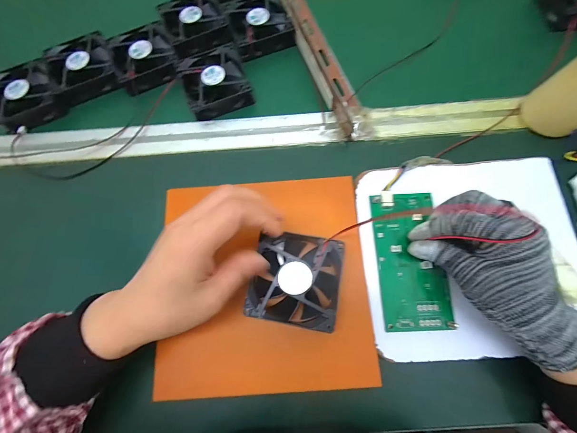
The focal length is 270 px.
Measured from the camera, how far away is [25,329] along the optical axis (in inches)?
8.11

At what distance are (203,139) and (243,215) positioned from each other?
0.20m

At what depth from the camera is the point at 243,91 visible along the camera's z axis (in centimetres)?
32.5

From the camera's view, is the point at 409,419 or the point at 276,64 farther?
the point at 276,64

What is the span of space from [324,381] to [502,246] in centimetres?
18.4

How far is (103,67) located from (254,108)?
0.639ft

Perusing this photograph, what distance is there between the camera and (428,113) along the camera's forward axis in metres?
0.34

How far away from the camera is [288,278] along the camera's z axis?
23.7cm

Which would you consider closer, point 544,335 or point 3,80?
point 544,335

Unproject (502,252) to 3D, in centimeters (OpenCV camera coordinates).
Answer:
(16.0, 2.7, 20.0)

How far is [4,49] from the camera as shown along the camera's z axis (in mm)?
421

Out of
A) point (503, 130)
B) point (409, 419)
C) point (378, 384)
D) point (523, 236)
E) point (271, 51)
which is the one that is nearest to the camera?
point (523, 236)

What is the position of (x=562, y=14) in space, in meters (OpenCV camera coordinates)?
(0.370, -0.272, 0.360)

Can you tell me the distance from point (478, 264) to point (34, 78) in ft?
1.81

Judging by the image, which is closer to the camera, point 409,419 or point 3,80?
point 409,419

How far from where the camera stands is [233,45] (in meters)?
0.35

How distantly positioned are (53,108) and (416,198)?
1.508 ft

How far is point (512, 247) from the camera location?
194 millimetres

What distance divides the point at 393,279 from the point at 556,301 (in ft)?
0.38

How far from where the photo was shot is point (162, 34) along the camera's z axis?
1.185 ft

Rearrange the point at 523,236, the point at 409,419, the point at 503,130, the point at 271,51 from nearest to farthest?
the point at 523,236 < the point at 409,419 < the point at 503,130 < the point at 271,51

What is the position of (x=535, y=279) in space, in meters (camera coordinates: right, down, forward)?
(0.176, 0.045, 0.190)

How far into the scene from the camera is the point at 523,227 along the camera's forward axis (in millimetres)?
196
